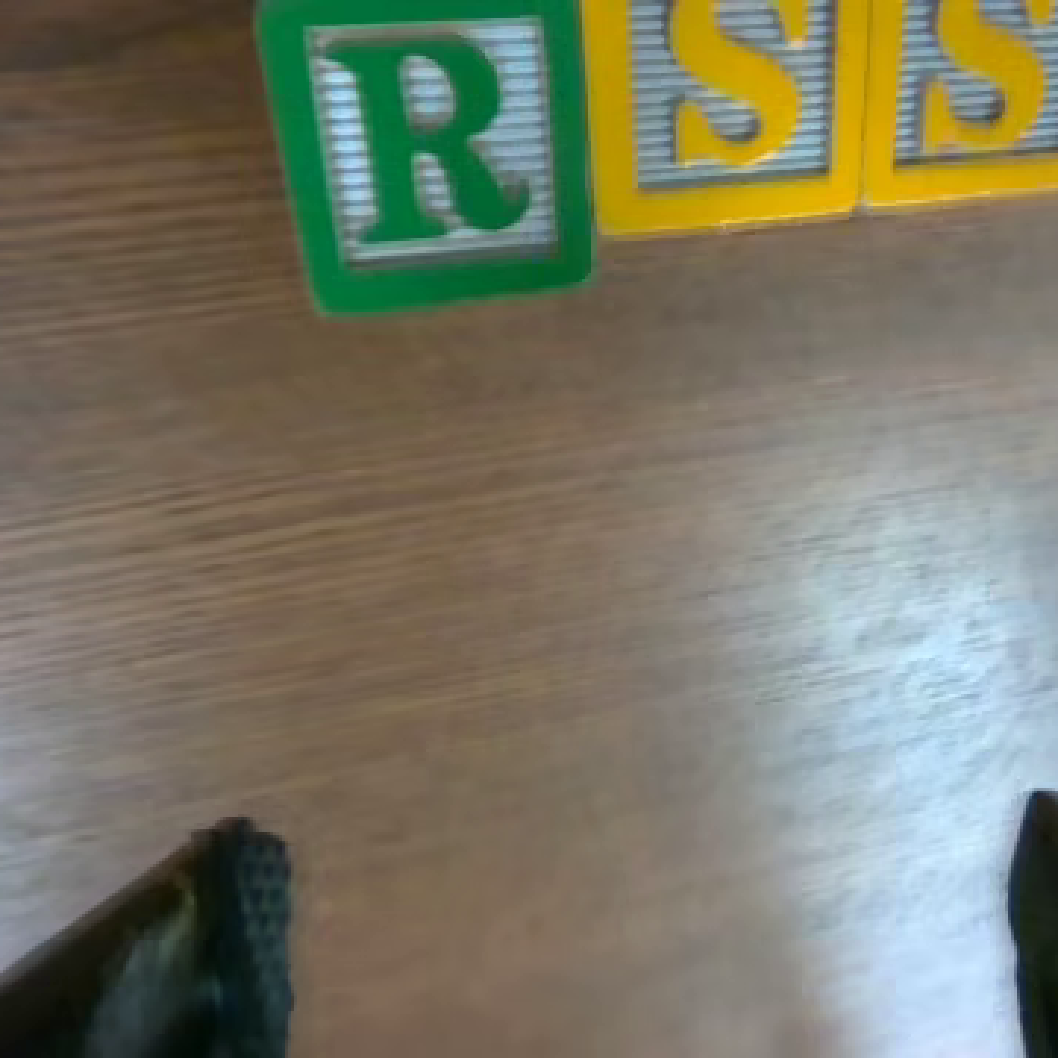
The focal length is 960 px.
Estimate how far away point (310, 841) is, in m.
0.165
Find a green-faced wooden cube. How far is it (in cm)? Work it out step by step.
Position in the image: (427, 92)
Edges: (282, 158), (587, 138)
Span in pixels = √((587 − 282)² + (158 − 138)²) = 306 px
True span ≈ 3.0 cm
Distance = focal length × true span / span in pixels = 960 × 3.0 / 306 = 9.4 cm
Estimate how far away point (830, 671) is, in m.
0.176
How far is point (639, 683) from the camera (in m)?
0.167
